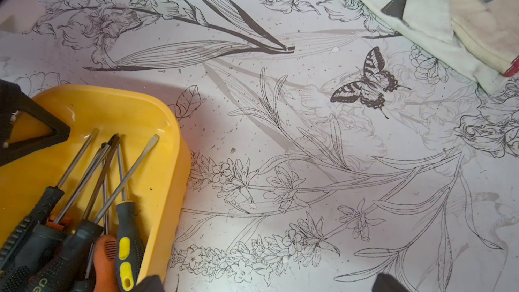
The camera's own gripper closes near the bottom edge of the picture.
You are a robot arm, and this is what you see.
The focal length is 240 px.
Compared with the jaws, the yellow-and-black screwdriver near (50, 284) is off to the left.
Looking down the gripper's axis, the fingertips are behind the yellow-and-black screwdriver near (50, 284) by seven centimetres.
